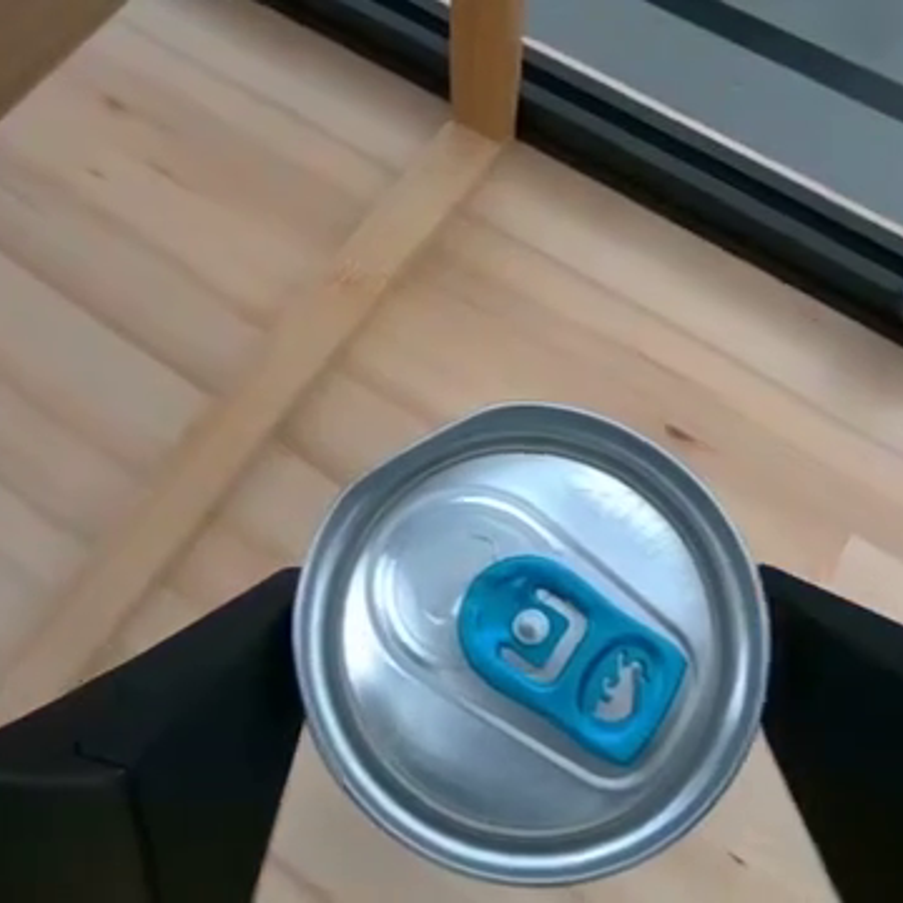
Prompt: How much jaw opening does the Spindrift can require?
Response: Best guess: 0.050 meters.

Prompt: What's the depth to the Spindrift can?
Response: Roughly 0.087 meters from the viewpoint.

